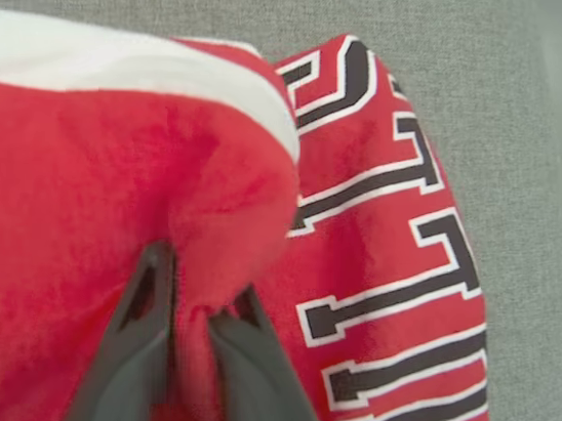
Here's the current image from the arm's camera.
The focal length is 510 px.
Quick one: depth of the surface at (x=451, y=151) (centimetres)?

17.5 centimetres.

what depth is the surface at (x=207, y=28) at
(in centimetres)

14.9 centimetres.

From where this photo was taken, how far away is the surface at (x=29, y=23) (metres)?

0.119 metres.

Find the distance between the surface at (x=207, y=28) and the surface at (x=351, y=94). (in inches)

1.8 inches.

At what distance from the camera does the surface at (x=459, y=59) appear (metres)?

0.182 metres.

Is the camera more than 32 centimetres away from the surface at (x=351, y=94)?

No.

